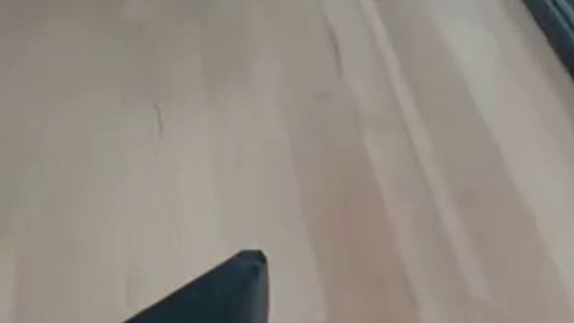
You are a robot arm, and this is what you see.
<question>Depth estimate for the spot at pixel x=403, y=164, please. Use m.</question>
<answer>around 0.421 meters</answer>
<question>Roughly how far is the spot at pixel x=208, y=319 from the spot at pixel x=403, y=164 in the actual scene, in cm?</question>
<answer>around 35.0 centimeters</answer>
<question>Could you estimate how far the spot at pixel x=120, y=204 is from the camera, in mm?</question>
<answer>around 362 millimeters</answer>
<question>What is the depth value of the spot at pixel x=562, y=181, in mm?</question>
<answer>around 437 millimeters</answer>
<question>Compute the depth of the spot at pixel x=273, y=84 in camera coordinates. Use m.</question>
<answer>around 0.454 meters</answer>
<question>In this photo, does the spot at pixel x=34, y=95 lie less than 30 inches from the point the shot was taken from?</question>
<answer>yes</answer>
